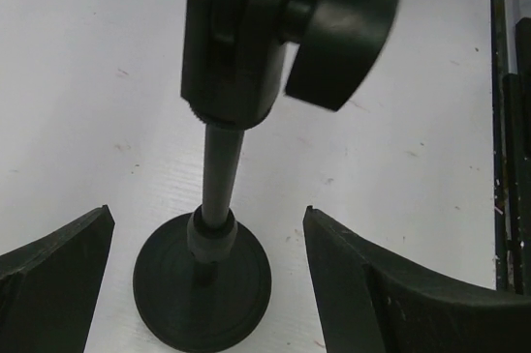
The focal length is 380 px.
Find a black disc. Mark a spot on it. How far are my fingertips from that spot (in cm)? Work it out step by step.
Where the fingertips would meet: at (207, 219), depth ~ 14.9 cm
Black disc: at (196, 316), depth ~ 29.0 cm
Forward = object depth - fingertip depth = 29.0 - 14.9 = 14.1 cm
Right of the fingertips ~ -1.5 cm
Down from the fingertips ~ 9.2 cm
Total distance = sqrt(forward**2 + right**2 + down**2) = sqrt(14.1**2 + (-1.5)**2 + 9.2**2) = 16.9 cm
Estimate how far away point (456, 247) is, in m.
0.342
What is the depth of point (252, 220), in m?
0.334
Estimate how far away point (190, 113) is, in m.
0.371
